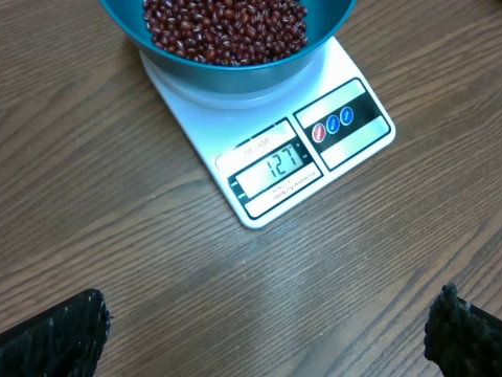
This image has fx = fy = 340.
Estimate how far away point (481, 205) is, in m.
0.295
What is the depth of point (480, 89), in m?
0.322
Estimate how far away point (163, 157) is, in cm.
27.6
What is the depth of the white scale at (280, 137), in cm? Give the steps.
Physical span ≈ 15.0 cm
Edge pixels: (194, 146), (344, 50)
Span in pixels = √((344 - 194)² + (146 - 50)²) = 178 px
Depth = focal length × physical span / span in pixels = 340 × 15.0 / 178 = 28.7 cm
